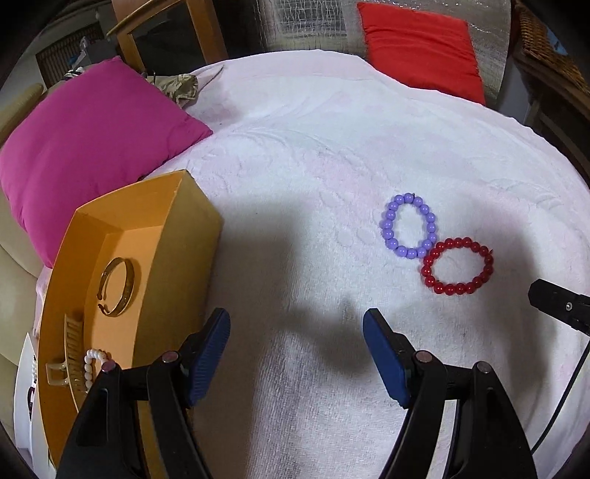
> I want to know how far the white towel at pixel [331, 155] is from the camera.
22.9 cm
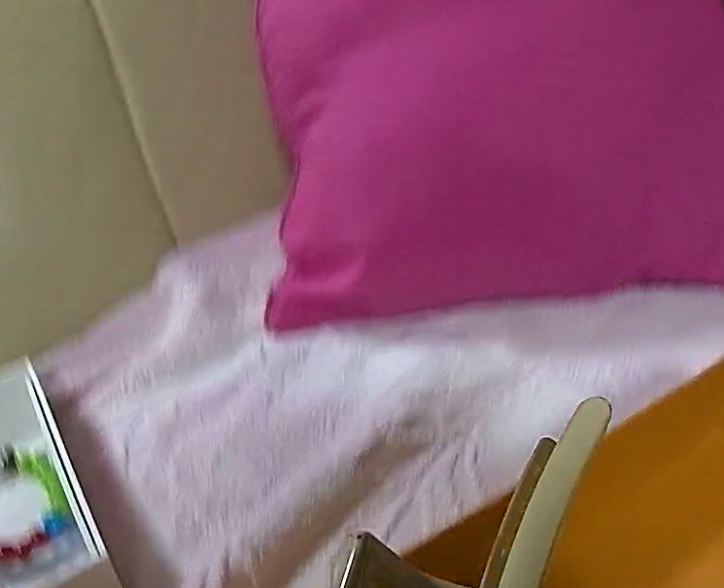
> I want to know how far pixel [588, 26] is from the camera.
28.5 cm
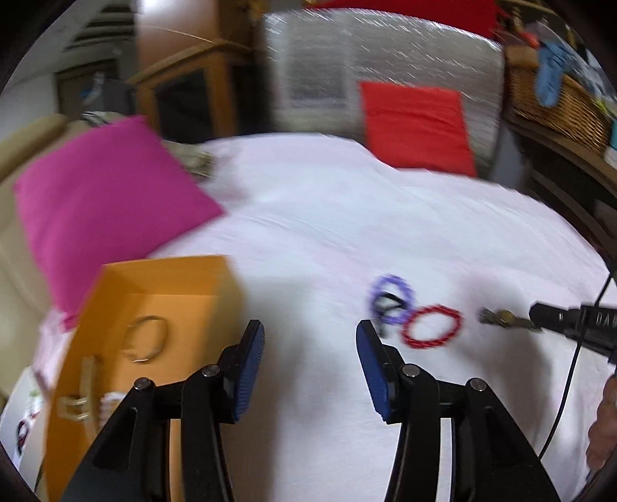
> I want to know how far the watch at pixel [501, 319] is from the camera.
19.9 cm
